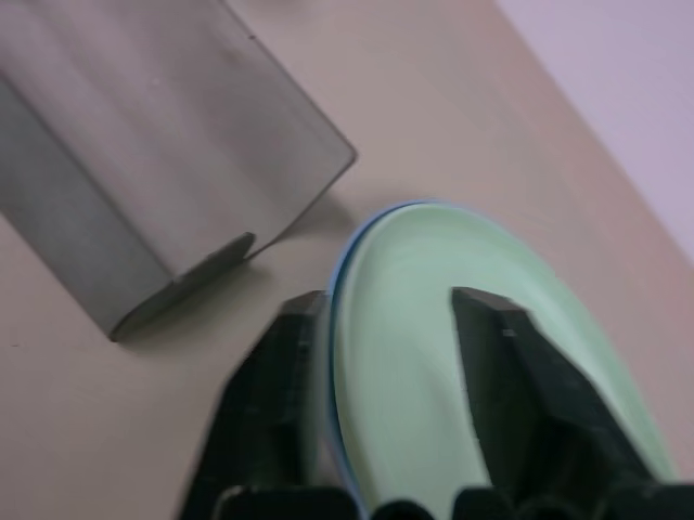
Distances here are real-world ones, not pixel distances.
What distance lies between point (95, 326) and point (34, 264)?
0.090ft

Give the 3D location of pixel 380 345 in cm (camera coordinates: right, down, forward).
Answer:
(1.4, 3.1, 15.5)

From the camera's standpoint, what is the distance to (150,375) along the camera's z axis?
138 mm

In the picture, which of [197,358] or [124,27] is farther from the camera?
[124,27]

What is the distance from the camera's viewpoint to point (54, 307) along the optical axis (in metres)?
0.131

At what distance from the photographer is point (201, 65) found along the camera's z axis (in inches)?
7.99

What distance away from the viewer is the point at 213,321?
0.157m

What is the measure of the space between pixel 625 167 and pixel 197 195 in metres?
0.547

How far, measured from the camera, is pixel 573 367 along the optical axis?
0.070 metres

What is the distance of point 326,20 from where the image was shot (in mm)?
315

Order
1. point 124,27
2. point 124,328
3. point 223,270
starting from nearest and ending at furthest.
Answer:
1. point 124,328
2. point 223,270
3. point 124,27

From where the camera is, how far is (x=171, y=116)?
0.187 meters

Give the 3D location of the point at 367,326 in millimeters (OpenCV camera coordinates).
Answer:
(9, 24, 154)

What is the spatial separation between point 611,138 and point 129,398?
0.595 metres

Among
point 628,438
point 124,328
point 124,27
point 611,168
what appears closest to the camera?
point 628,438

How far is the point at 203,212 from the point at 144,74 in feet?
0.242

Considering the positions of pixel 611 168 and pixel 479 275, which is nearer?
pixel 479 275

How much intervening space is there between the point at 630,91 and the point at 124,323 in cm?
59.2

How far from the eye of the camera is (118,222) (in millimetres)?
143

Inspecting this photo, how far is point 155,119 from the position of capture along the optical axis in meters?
0.182

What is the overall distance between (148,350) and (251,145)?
103 mm

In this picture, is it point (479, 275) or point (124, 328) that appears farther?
point (479, 275)

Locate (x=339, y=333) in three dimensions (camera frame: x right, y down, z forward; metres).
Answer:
(0.000, 0.023, 0.134)
